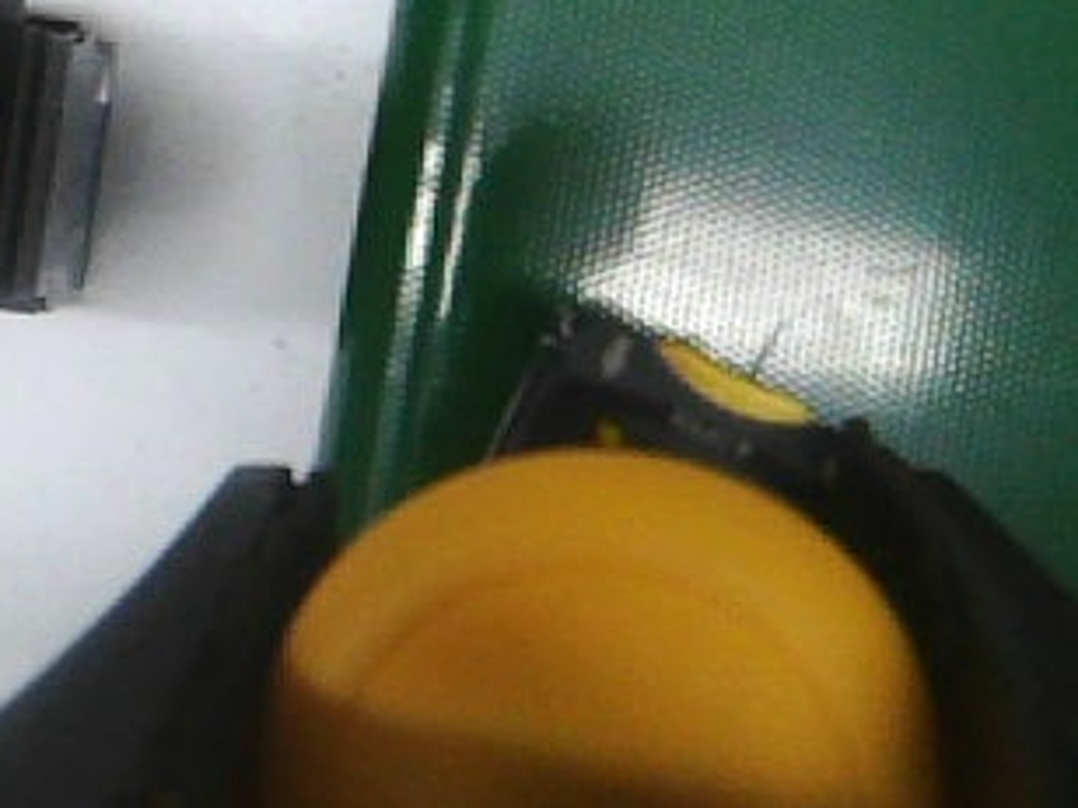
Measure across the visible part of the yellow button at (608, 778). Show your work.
True size ~ 3.7 cm
Opposite edges: (264, 778), (939, 778)
Apparent size = 939 - 264 = 675 px
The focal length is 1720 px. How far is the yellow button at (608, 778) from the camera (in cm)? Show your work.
Distance from the camera = focal length * true size / apparent size = 1720 * 3.7 / 675 = 9.4 cm
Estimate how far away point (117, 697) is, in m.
0.082
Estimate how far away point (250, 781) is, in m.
0.093
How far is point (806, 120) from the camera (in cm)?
17.0
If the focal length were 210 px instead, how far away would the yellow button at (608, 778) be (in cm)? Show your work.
Distance from the camera = focal length * true size / apparent size = 210 * 3.7 / 675 = 1.2 cm
